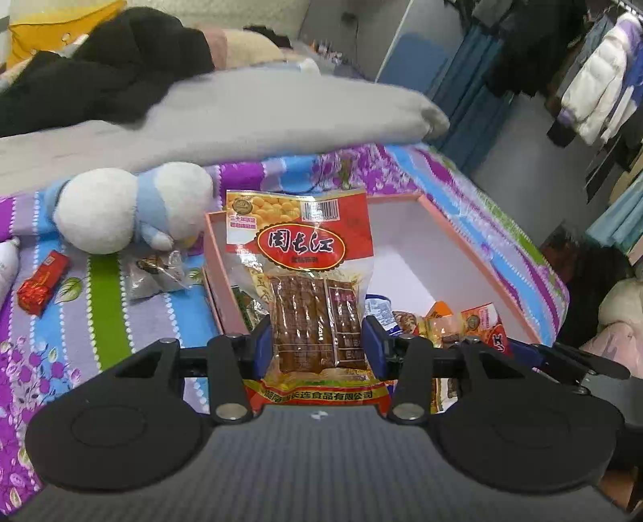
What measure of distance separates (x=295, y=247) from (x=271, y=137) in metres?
0.445

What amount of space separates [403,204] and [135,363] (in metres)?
0.437

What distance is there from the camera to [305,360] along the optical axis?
0.139 m

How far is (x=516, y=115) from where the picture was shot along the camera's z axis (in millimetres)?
1745

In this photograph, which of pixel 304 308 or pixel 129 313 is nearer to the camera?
pixel 304 308

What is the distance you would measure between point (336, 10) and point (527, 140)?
166.3cm

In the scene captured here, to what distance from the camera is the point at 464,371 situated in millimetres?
81

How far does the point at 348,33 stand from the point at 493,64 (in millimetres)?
1095

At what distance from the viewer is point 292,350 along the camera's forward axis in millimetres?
141

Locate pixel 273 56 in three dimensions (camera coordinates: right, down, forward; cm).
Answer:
(-17.7, -72.2, 92.5)

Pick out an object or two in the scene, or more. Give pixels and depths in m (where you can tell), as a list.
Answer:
- tall packet [318, 281]: 0.163 m
- red bar [41, 288]
- bedspread [104, 321]: 0.283 m

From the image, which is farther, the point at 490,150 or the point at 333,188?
the point at 490,150

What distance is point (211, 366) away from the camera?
3.14 inches

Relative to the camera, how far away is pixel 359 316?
6.10 inches

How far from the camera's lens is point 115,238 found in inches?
12.08

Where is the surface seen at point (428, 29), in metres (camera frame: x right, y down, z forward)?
(0.711, -1.492, 1.507)

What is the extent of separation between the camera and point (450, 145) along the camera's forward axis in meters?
2.192

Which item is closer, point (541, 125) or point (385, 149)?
point (385, 149)
